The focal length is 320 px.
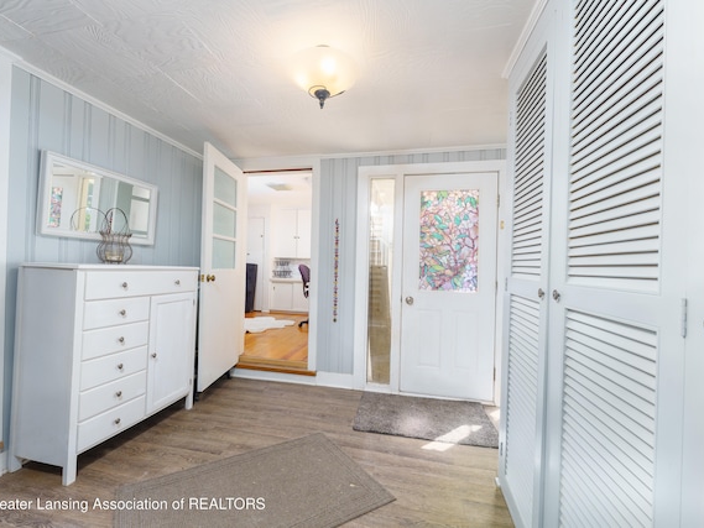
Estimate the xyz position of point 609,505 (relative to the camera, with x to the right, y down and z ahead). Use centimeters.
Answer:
(62, 58, 78)

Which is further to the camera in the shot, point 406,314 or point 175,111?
point 406,314

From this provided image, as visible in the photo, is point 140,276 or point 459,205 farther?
point 459,205

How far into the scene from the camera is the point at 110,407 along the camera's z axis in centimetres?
174

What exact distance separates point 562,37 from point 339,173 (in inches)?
84.7

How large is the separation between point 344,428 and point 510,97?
2.31 m

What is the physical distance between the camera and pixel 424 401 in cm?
280

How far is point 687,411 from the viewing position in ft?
1.89

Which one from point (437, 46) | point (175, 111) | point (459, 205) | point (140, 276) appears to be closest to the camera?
point (437, 46)

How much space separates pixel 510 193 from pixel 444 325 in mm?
1544

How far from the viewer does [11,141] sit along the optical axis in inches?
64.3

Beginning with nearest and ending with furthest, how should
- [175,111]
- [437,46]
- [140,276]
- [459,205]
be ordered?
[437,46] → [140,276] → [175,111] → [459,205]

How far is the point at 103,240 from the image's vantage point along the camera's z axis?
211 cm

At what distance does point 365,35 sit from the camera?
1487 millimetres

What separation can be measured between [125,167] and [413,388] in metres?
3.02

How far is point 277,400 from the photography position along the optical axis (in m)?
2.69

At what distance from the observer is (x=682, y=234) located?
1.96 feet

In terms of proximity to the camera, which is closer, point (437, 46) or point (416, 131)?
point (437, 46)

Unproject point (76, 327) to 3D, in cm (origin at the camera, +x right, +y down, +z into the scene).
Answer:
(-140, 32, 155)

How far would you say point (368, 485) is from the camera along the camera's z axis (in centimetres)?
167

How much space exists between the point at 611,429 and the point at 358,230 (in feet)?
7.88

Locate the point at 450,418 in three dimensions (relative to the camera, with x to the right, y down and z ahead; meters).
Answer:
(0.76, 1.20, 2.49)

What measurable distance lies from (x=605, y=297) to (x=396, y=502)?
1.39 metres
